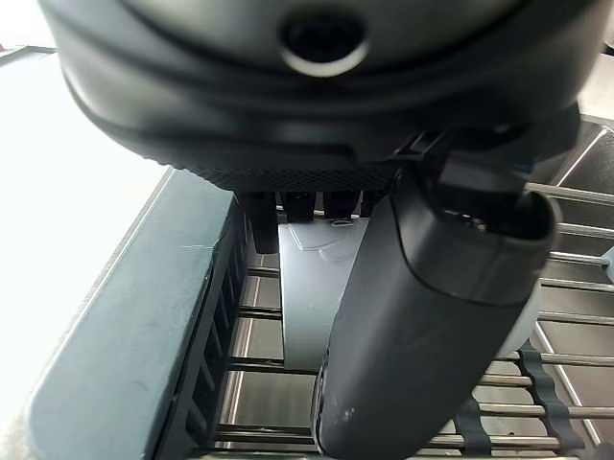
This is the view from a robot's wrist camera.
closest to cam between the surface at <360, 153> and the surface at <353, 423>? the surface at <360, 153>
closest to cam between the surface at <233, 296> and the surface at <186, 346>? the surface at <186, 346>
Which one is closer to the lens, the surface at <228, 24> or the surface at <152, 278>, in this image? the surface at <228, 24>
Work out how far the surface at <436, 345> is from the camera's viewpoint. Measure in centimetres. 6 cm
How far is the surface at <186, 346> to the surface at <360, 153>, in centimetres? 6 cm
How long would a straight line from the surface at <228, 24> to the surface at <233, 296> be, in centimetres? 9 cm
